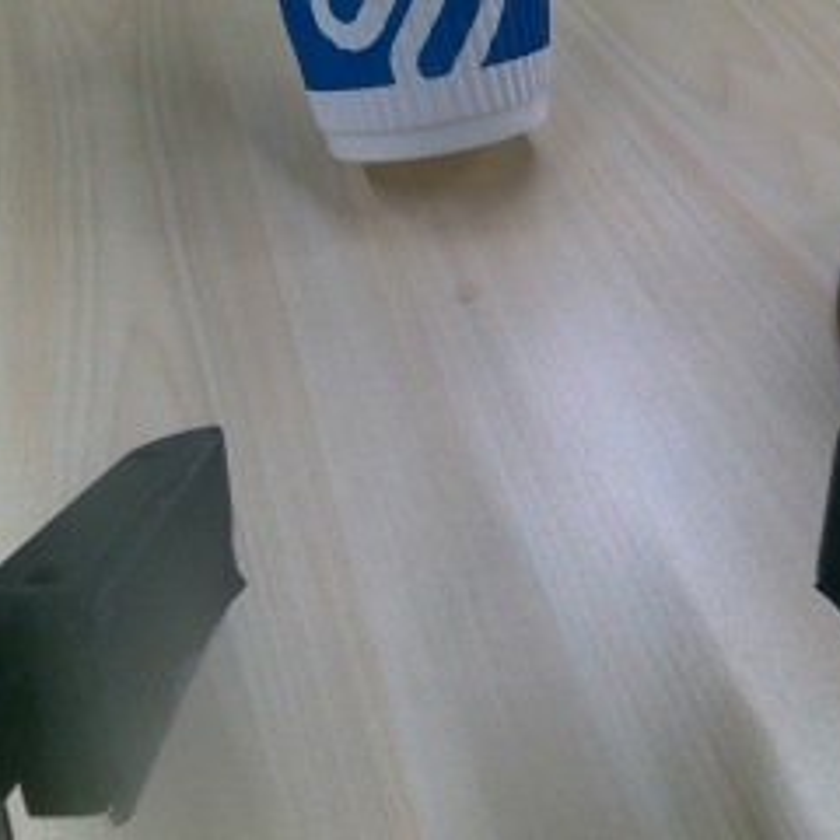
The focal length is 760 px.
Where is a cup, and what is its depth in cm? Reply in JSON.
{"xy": [425, 71], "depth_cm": 16.6}
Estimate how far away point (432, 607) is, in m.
0.141
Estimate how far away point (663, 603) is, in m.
0.137
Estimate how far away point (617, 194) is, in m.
0.195
